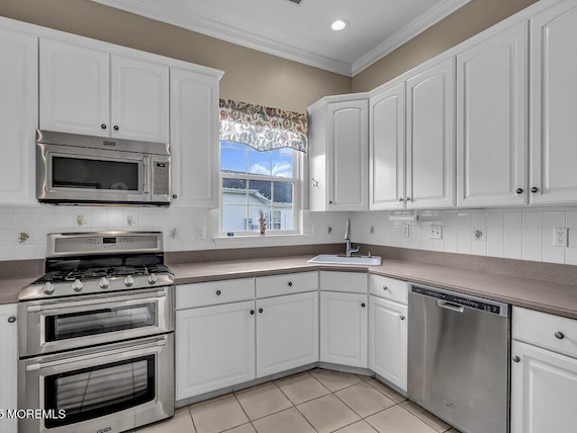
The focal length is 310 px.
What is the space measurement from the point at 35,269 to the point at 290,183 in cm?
217

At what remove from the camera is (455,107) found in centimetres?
205

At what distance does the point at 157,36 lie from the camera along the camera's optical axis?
2535 mm

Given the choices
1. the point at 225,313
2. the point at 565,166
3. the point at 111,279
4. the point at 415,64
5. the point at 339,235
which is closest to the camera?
the point at 565,166

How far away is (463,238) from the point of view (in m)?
2.36

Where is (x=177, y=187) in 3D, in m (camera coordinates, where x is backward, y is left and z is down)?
(-2.30, 0.81, -0.21)

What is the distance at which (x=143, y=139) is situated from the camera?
2189mm

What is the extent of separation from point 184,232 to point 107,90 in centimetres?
115

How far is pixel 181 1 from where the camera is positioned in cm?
243

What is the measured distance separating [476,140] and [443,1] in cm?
127

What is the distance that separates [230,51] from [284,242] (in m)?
1.83

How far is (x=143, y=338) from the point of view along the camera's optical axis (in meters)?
1.90

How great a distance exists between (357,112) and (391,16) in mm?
800

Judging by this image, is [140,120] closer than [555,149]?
No

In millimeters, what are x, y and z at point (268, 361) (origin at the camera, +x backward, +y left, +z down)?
(-2330, 150, 1079)

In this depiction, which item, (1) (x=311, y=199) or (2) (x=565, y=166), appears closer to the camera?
(2) (x=565, y=166)

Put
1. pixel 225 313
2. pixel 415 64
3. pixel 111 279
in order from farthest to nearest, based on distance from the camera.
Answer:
pixel 415 64
pixel 225 313
pixel 111 279

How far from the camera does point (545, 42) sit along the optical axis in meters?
1.61

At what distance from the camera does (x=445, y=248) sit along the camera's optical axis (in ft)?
8.16

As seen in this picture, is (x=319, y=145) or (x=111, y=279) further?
(x=319, y=145)

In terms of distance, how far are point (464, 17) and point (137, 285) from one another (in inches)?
117

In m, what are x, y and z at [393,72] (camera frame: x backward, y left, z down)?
(-2.95, -0.99, -1.36)

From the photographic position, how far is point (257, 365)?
229 centimetres
